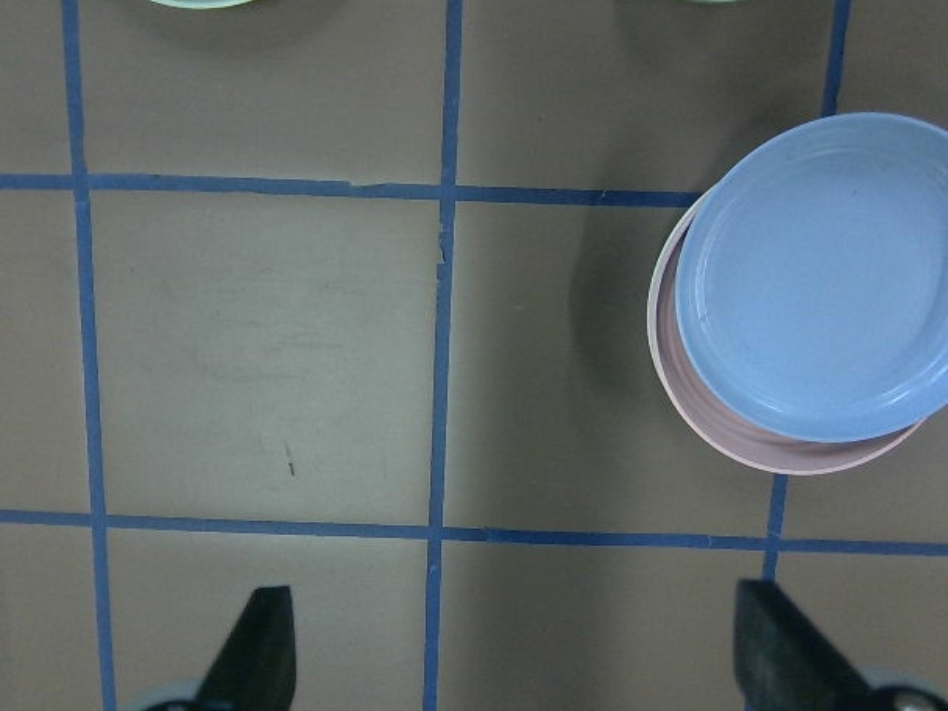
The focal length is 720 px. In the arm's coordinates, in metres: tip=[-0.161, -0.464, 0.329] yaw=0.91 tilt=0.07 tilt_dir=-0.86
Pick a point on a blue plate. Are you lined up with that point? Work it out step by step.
Blue plate: pixel (811, 298)
Where the gripper would land: (478, 334)
Gap right in the image: about 0.218 m
Gap up in the image: about 0.025 m
Image right, in the arm's axes = (cos(yaw), sin(yaw)) = (cos(0.91), sin(0.91)) = (0.614, 0.790)
Image up, in the arm's axes = (-sin(yaw), cos(yaw)) = (-0.790, 0.614)
Move = gap right * image right + gap up * image up = 0.218 * (0.614, 0.790) + 0.025 * (-0.790, 0.614) = (0.114, 0.188) m
Target = tip + move = (-0.161, -0.464) + (0.114, 0.188) = (-0.047, -0.276) m
Length of the move = sqrt(0.114^2 + 0.188^2) = 0.220 m
Lined up (within 0.02 m)? 0.220 >= 0.02, so no
